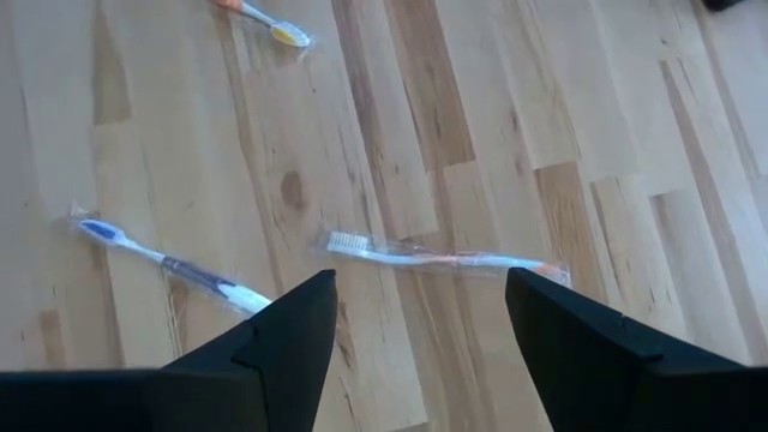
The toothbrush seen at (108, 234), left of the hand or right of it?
left
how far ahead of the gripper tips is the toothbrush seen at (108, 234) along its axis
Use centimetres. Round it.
19
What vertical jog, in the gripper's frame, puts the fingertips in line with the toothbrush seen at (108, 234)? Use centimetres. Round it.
down by 7
